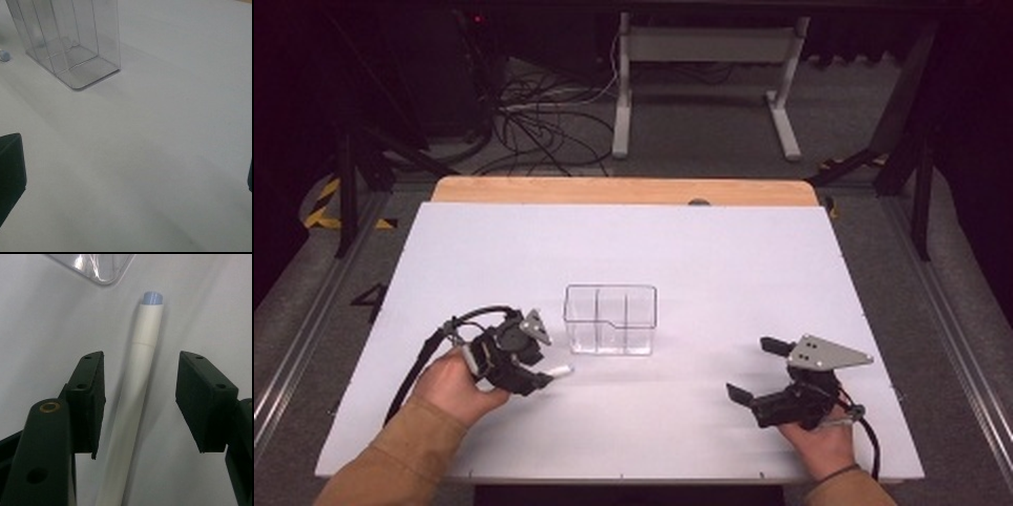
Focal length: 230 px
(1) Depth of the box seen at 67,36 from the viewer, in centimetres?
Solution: 18.6
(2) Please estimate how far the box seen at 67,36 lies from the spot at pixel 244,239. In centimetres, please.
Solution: 18.4
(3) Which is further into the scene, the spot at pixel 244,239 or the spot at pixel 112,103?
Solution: spot at pixel 112,103
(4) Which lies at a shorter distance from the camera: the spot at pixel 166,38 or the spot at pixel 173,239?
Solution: spot at pixel 173,239
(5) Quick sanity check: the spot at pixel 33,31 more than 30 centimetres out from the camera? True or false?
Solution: false
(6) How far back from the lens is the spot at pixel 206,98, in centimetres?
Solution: 20.6
